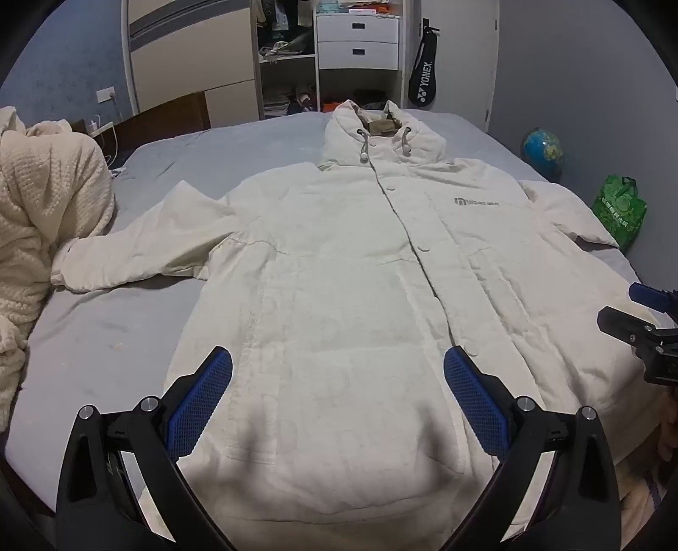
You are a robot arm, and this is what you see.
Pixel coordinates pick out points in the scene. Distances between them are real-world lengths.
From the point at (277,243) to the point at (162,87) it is 174 cm.
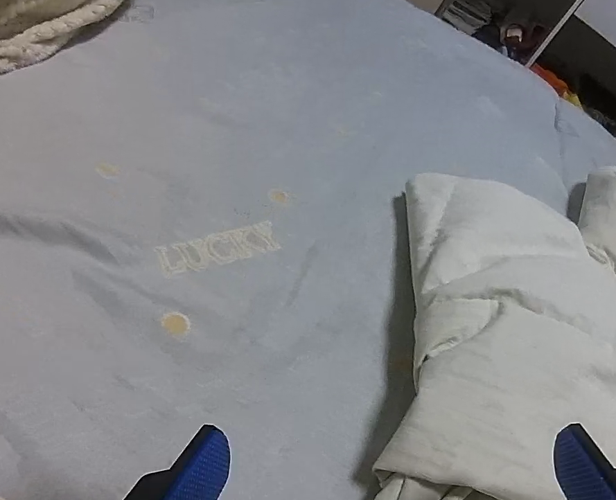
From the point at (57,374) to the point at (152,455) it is 5 cm.
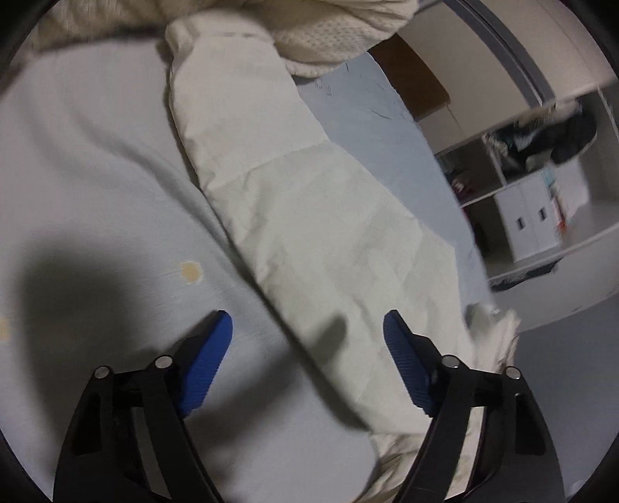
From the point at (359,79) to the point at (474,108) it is 94 cm.
